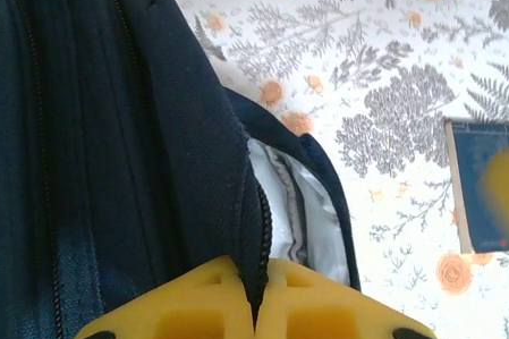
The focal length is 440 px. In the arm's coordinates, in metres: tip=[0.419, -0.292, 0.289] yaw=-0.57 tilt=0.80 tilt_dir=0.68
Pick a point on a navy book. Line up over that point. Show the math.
Navy book: at (474, 142)
Spot straight below the gripper: (147, 262)
Offset right in the picture ≈ 0.317 m
Offset up in the picture ≈ 0.111 m
Picture right, in the arm's axes = (cos(yaw), sin(yaw)) = (cos(-0.57), sin(-0.57)) = (0.842, -0.540)
Picture up, in the arm's axes = (-sin(yaw), cos(yaw)) = (0.540, 0.842)
Move = offset right × picture right + offset up × picture up = 0.317 × (0.842, -0.540) + 0.111 × (0.540, 0.842) = (0.327, -0.078) m
Target = tip + move = (0.419, -0.292) + (0.327, -0.078) = (0.746, -0.370) m
Length of the move = √(0.327² + (-0.078)²) = 0.336 m
Lined up to begin with (within 0.02 m)? 0.336 ≥ 0.02, so no
